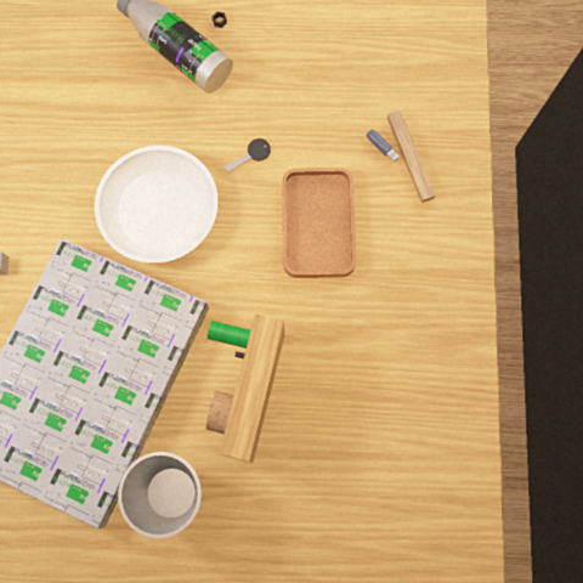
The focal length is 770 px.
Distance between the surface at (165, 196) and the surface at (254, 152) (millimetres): 111 mm
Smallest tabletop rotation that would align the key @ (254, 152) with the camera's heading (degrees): 48 deg
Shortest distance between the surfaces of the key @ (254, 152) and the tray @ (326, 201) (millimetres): 31 mm
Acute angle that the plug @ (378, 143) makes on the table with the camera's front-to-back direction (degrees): 42 deg
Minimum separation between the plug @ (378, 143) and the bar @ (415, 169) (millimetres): 6 mm
